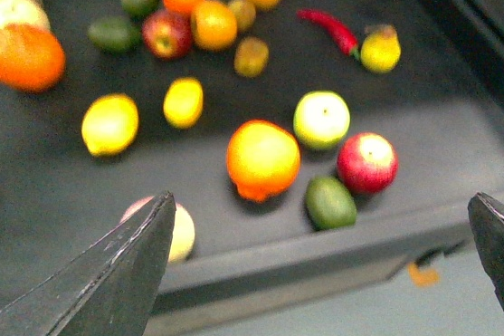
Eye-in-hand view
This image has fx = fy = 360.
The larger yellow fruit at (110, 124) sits 47.1 centimeters from the camera.
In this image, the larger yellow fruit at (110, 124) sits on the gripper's left.
